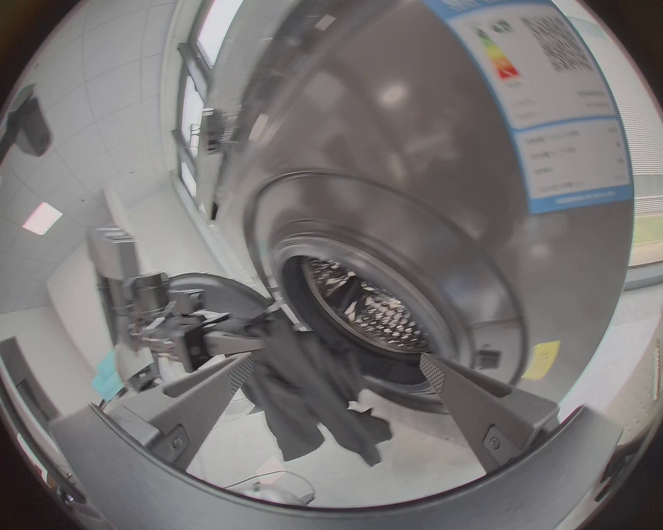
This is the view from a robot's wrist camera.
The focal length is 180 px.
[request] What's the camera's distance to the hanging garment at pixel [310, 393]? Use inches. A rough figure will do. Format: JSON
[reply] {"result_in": 7}
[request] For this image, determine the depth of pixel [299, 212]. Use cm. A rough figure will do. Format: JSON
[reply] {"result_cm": 17}
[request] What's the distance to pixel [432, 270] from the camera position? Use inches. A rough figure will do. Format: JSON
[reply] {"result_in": 5}
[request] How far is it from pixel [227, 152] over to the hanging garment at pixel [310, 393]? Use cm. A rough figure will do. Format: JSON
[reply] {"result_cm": 30}
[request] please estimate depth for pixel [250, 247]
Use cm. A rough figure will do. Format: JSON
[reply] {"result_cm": 31}
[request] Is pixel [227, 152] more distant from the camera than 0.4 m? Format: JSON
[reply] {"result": false}
